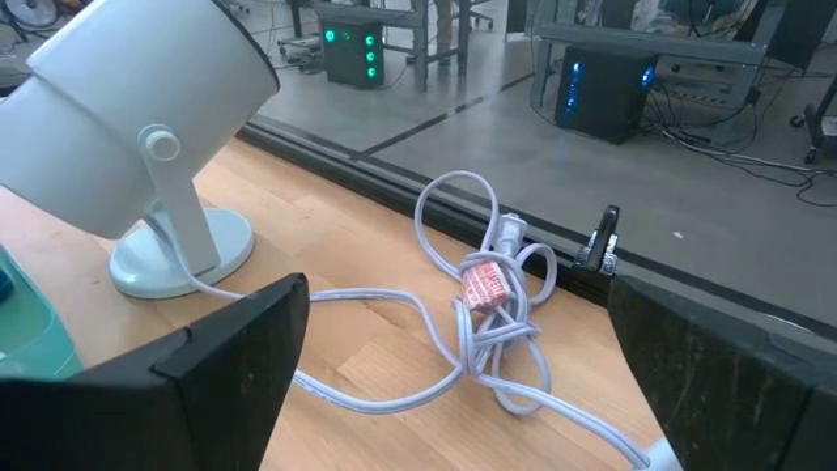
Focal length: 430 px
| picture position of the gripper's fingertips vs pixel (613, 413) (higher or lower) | higher |
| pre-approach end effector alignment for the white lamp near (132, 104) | 0.171 m to the left, 0.043 m up |
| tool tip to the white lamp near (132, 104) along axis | 0.151 m |
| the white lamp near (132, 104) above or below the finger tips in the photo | above |
